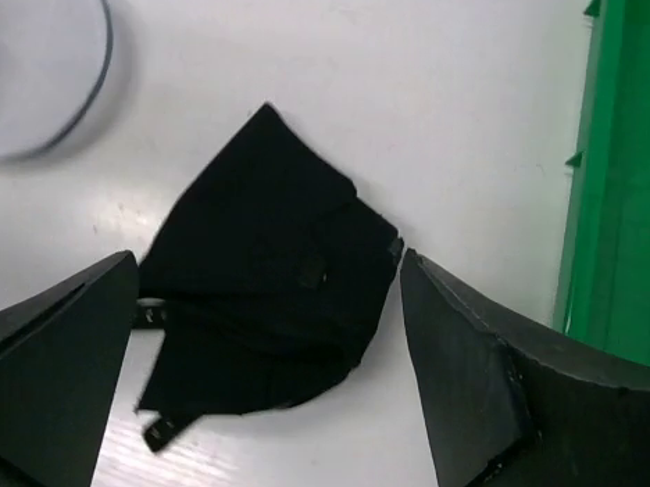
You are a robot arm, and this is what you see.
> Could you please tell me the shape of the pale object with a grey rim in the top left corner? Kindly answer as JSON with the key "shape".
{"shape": "round"}
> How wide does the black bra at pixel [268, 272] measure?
I'd estimate 0.186 m.
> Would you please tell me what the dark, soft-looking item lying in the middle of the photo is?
A folded black fabric garment
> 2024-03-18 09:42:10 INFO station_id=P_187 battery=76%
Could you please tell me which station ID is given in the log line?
P_187
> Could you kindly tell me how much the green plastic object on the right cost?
Sorry, the photo can't show its price.
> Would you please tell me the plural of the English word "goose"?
Geese
